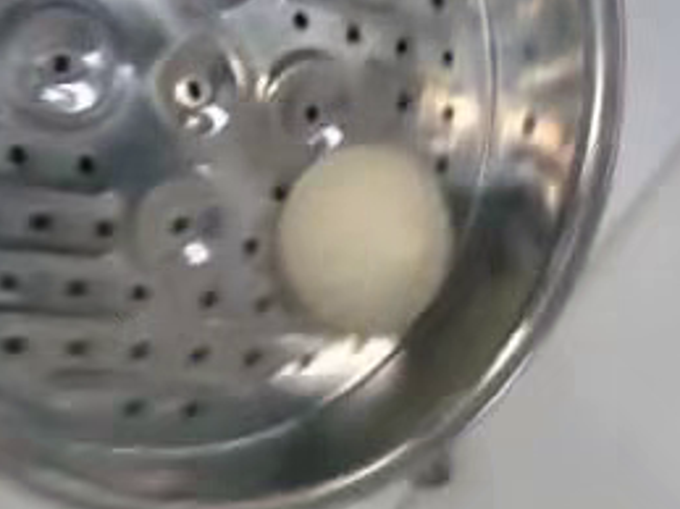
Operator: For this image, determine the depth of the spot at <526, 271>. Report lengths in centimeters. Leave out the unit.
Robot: 35.0
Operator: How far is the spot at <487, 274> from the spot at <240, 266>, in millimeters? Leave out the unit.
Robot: 101
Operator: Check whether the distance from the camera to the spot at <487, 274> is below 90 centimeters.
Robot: yes
